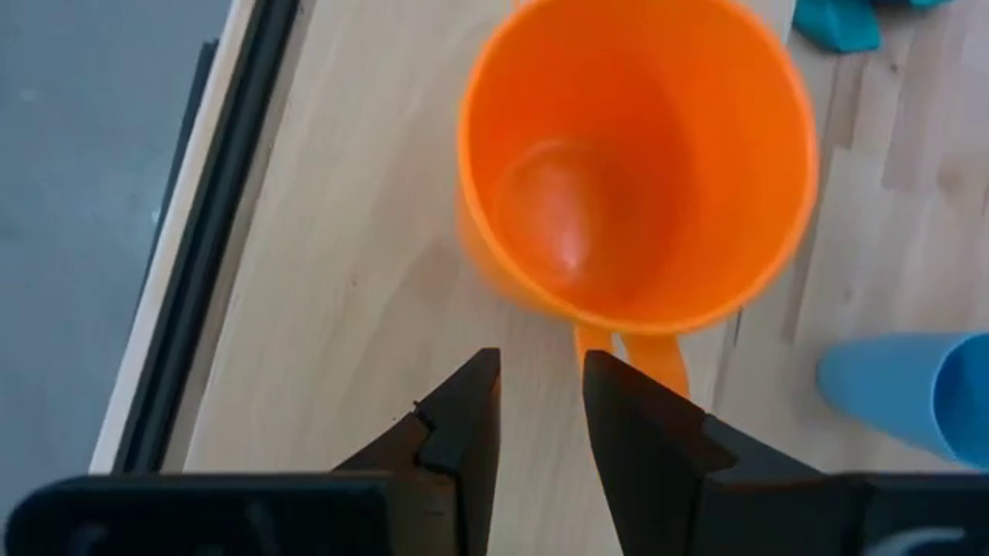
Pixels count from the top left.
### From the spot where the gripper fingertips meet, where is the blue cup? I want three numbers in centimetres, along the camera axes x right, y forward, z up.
(22.4, 17.6, -3.7)

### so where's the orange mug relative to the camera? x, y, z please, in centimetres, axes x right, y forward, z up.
(4.5, 16.2, 4.7)

